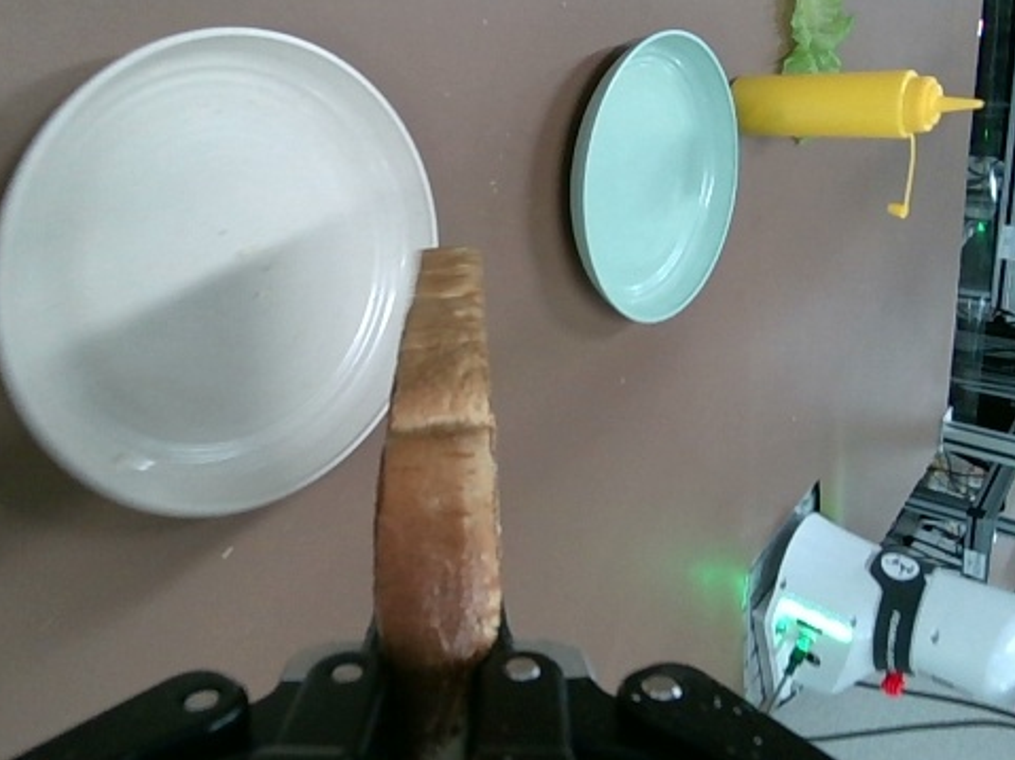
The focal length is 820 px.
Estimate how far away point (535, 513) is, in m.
0.572
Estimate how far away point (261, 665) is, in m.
0.412
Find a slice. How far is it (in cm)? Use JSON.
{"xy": [441, 481], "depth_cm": 12.2}
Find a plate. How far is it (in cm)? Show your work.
Pixel: (196, 265)
Edges: (130, 507), (277, 34)
Apparent size = √((277 - 130)² + (507 - 34)²) = 495 px
True size ≈ 20.2 cm
Distance = focal length · true size / apparent size = 820 · 20.2 / 495 = 33.5 cm
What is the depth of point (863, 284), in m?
1.042
